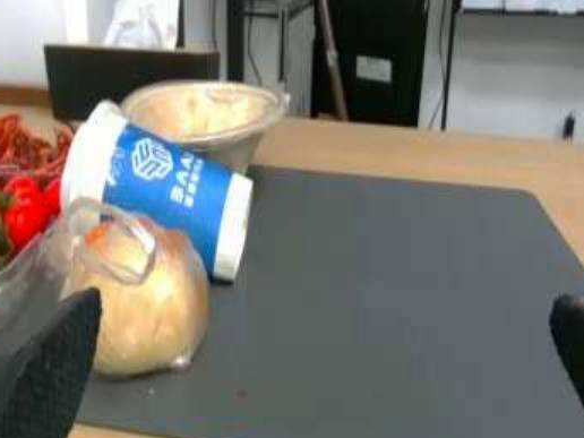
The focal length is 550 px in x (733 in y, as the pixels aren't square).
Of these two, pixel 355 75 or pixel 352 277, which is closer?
pixel 352 277

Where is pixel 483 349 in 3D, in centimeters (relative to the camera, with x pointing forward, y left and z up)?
(31.2, -10.8, -5.6)

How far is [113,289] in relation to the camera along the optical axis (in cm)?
26.8

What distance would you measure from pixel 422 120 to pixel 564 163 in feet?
7.289

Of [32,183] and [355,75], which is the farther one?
[355,75]

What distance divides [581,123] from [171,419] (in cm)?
293.6

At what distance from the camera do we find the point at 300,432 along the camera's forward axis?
0.818ft

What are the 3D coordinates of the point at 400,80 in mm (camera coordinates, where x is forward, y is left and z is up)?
(2728, -512, 494)

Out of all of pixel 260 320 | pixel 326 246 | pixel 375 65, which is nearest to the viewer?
pixel 260 320

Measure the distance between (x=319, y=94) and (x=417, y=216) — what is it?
7.753 feet

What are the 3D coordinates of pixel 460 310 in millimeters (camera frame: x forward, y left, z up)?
(349, -105, -44)

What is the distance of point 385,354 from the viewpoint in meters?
0.305

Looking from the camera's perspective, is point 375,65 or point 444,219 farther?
point 375,65

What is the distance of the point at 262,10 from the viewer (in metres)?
1.818

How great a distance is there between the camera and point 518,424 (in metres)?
0.258

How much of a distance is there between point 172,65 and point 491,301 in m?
0.507

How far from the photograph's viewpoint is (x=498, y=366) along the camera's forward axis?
11.77 inches

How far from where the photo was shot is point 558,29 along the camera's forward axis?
267.7 cm

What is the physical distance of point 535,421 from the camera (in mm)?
260

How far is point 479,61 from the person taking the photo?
9.045ft

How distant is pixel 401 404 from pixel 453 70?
2690 mm

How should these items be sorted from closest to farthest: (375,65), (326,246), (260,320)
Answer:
(260,320)
(326,246)
(375,65)

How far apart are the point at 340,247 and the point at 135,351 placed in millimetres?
199
